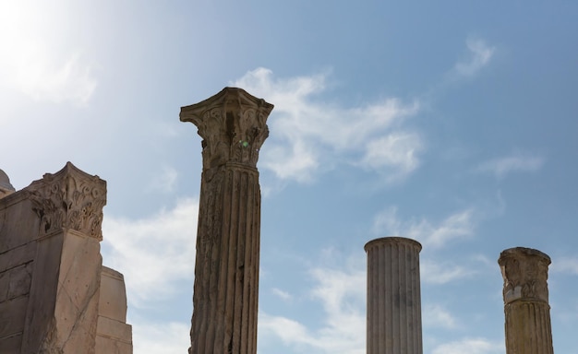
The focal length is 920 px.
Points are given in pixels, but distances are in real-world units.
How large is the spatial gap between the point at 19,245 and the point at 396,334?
8.56 m

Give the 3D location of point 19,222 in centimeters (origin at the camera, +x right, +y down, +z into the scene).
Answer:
(-316, 54, 1086)

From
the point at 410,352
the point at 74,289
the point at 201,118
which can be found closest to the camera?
the point at 74,289

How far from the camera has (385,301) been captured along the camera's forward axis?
58.0 ft

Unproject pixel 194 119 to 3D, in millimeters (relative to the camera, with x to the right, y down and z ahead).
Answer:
(-1251, -763, 12219)

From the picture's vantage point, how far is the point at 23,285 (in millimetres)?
10484

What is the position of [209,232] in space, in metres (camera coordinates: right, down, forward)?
(-0.97, 0.68, 11.27)

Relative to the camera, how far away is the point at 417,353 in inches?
679

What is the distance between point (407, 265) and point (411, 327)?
1.27 meters

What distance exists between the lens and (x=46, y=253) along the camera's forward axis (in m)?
10.3

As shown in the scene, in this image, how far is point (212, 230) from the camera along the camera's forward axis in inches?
443

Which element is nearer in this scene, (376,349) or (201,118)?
(201,118)

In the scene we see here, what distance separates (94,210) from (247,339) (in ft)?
7.57

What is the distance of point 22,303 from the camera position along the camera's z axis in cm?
1039

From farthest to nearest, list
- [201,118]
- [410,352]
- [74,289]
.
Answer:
[410,352]
[201,118]
[74,289]

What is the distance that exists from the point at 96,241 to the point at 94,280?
0.45 meters

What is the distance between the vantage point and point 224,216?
441 inches

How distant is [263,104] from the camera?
1196cm

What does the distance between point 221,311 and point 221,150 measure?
2.13 m

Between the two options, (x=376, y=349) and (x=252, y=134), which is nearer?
(x=252, y=134)

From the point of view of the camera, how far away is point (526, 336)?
1789 cm

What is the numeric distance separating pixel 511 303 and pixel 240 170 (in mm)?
8952
